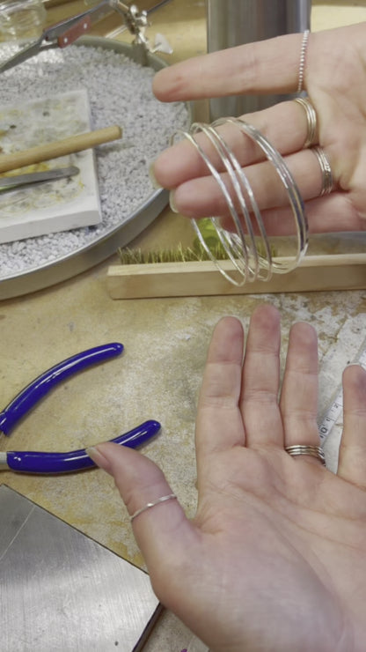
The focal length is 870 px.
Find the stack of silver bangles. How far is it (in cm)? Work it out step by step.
Location: (246, 209)
Edge pixels: (222, 119), (267, 279)
Apparent span = sqrt((267 - 222)**2 + (279 - 119)**2) = 166 px
True span ~ 6.5 cm
Depth = focal length * true span / apparent span = 870 * 6.5 / 166 = 34.1 cm
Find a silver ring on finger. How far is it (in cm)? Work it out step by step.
Location: (309, 121)
Edge pixels: (304, 97), (312, 144)
Apparent span = sqrt((312 - 304)**2 + (144 - 97)**2) = 48 px
True span ~ 2.0 cm
Depth = focal length * true span / apparent span = 870 * 2.0 / 48 = 36.2 cm
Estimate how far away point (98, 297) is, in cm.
42.1
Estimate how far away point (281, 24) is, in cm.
42.0
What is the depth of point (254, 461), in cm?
32.2
